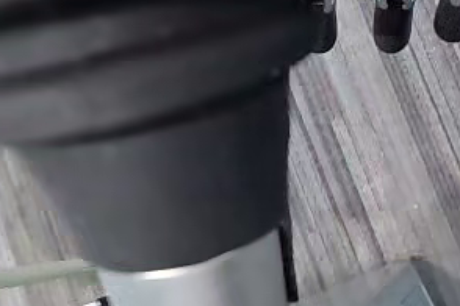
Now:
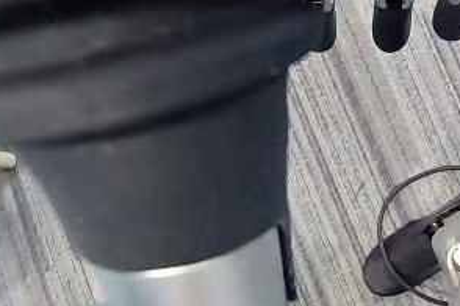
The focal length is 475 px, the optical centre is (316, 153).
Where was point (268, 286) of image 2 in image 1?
on the gripper
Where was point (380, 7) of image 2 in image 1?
on the gripper
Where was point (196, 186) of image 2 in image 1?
on the gripper
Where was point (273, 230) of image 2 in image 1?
on the gripper
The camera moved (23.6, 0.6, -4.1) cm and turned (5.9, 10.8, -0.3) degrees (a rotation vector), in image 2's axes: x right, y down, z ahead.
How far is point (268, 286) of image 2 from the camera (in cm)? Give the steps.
Same point in image 1: it moves with the camera, so can't triangulate
Estimated depth: about 6.9 cm
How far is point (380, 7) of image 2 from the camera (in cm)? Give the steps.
Same point in image 1: it moves with the camera, so can't triangulate
Estimated depth: about 18.1 cm
